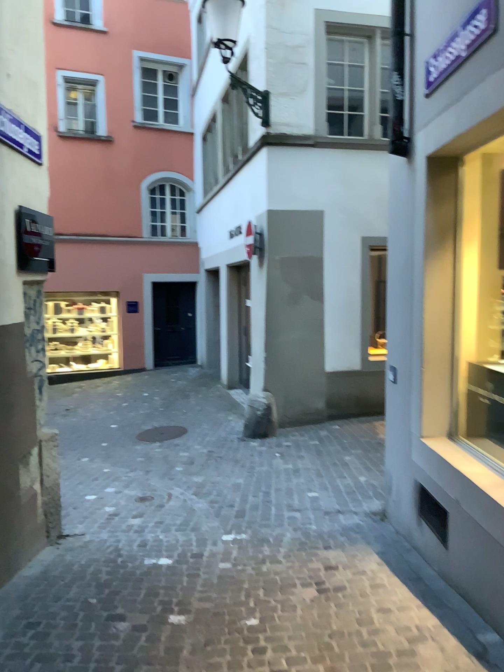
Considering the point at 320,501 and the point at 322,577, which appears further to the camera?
the point at 320,501

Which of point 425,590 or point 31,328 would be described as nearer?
point 425,590

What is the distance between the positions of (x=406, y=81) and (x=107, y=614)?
3550 mm

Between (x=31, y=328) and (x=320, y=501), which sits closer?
(x=31, y=328)

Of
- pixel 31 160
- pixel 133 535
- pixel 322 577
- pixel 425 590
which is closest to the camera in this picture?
pixel 425 590

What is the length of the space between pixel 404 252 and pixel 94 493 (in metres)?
3.33

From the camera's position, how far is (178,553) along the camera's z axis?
12.0 ft

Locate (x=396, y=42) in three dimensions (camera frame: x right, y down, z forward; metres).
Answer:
(0.94, -1.85, 3.63)

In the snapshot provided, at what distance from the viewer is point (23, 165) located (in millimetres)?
3584

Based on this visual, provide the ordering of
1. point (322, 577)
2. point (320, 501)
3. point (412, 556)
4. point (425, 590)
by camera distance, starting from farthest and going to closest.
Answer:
point (320, 501) > point (412, 556) > point (322, 577) > point (425, 590)

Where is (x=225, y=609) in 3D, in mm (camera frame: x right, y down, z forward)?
(-128, 1422, 2850)

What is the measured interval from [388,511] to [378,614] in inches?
57.7

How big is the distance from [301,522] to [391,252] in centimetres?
209

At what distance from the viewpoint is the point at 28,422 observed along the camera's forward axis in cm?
359

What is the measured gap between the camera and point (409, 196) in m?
3.57

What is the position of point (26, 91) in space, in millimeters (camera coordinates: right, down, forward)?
(-1379, -1453, 3449)

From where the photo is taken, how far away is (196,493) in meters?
4.98

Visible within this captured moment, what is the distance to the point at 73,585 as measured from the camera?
3123mm

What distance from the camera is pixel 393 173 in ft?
12.6

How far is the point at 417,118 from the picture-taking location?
335cm

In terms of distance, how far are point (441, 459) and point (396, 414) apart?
83 centimetres

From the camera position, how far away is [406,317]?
364 centimetres

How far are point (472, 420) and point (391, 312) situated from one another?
3.03ft
